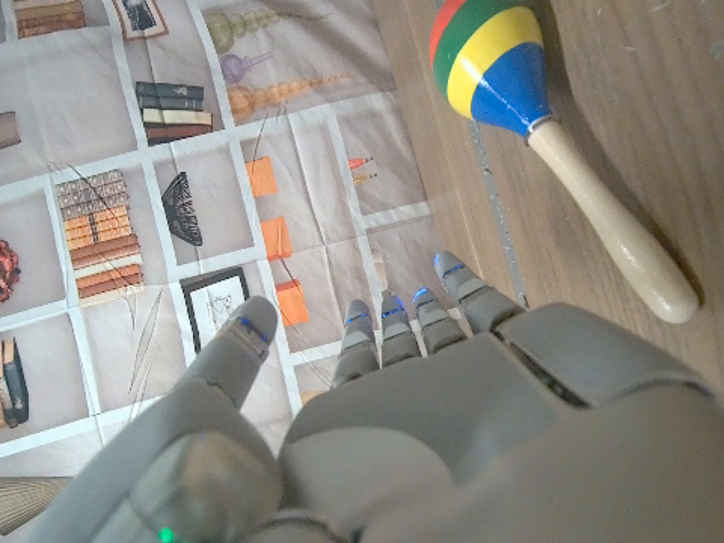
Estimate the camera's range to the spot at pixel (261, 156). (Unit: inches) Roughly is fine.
Roughly 22 in
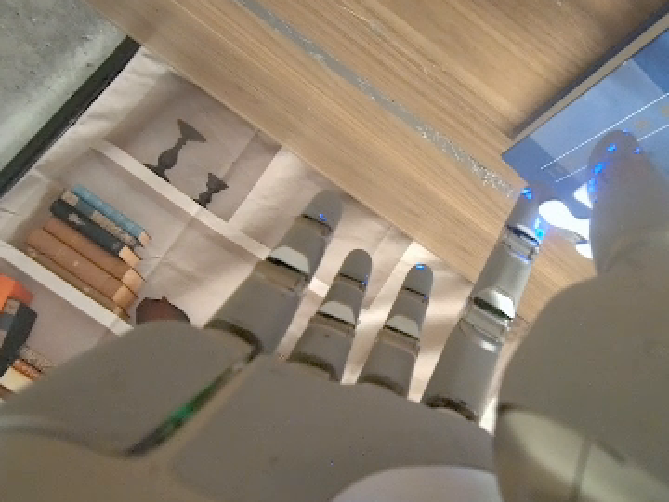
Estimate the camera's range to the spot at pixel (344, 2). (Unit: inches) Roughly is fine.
Roughly 11 in
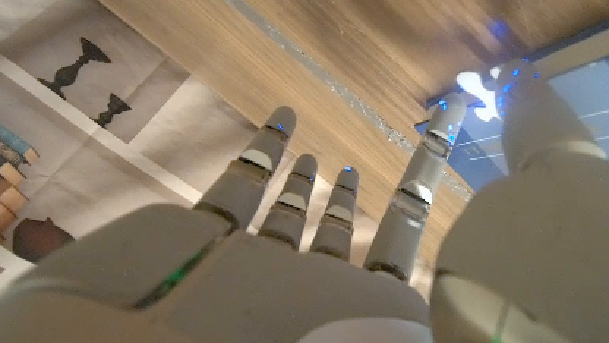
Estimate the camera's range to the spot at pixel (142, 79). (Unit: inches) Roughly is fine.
Roughly 21 in
